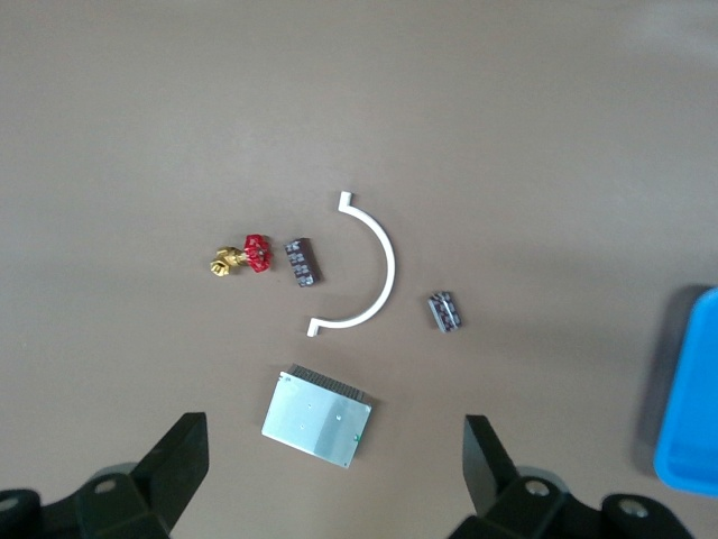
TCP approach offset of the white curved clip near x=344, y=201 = 406 mm
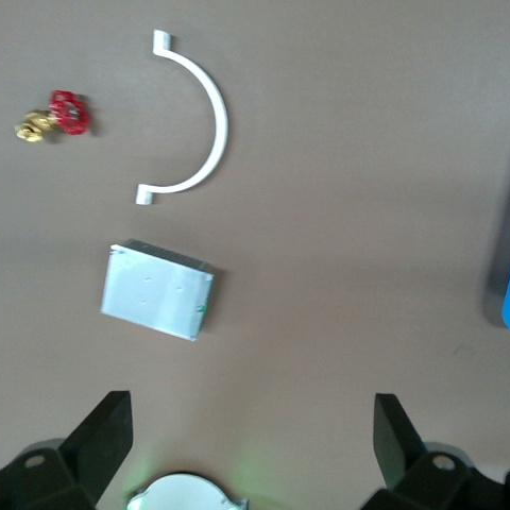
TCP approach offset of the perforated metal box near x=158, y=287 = 361 mm
